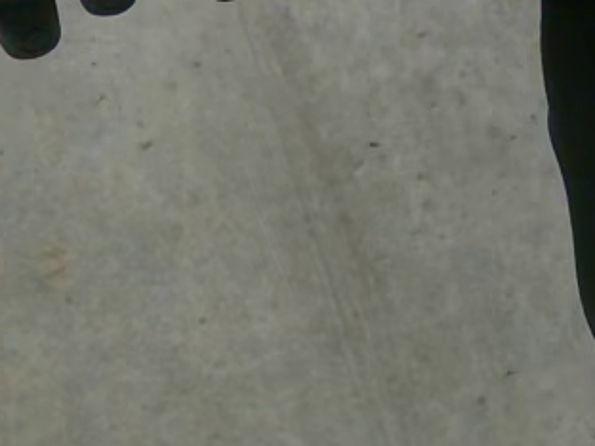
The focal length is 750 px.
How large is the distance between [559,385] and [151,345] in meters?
0.411

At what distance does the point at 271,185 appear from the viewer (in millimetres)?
717

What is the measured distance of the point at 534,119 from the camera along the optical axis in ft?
2.580

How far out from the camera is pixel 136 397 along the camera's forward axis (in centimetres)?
66.8

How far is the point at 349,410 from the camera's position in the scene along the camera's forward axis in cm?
71.2

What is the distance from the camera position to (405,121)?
75.5 cm

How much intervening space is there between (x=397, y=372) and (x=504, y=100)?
29.7cm

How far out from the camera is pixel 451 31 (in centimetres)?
77.6

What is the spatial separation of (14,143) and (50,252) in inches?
4.09

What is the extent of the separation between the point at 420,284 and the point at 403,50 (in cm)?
23.3

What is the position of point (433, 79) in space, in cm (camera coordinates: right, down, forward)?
(13.4, -14.2, 76.6)

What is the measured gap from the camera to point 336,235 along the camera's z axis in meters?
0.727

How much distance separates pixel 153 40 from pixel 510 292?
42.7 centimetres

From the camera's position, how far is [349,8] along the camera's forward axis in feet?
2.474

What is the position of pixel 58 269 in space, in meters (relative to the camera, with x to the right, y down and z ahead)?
(-0.217, 0.043, 0.665)

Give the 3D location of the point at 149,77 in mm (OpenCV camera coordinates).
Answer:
(-139, -136, 702)

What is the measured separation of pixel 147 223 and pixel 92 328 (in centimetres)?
10.8

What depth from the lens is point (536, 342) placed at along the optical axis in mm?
763
